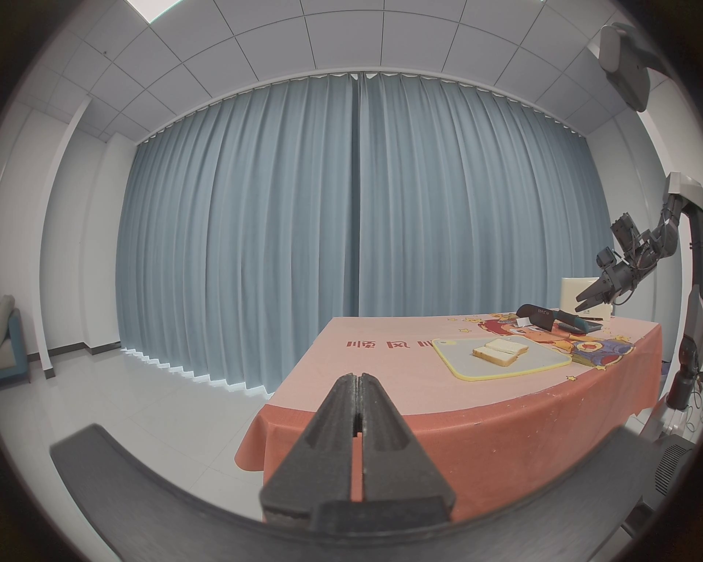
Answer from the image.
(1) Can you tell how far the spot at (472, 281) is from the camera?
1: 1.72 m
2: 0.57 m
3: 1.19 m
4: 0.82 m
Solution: 3
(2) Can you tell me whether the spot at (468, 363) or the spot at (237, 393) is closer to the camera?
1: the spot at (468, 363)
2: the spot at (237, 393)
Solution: 1
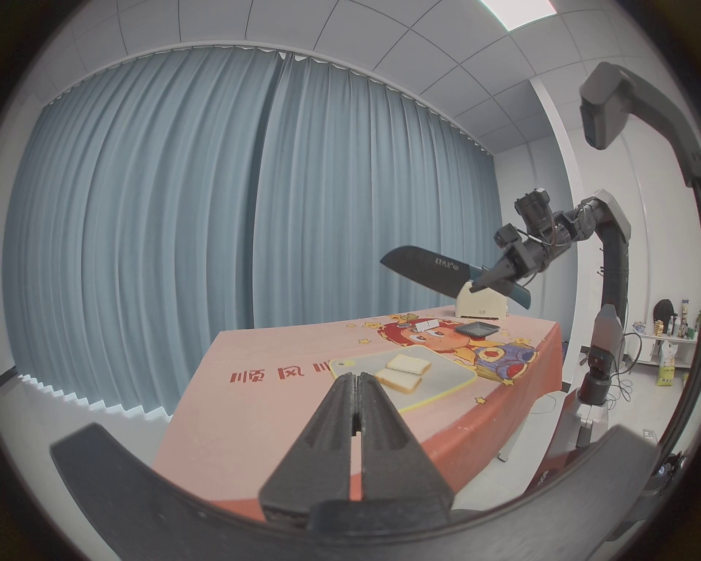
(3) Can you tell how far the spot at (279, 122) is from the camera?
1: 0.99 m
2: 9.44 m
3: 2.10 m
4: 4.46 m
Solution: 1
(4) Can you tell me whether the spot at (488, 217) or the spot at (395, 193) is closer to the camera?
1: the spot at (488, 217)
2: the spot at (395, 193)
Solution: 2
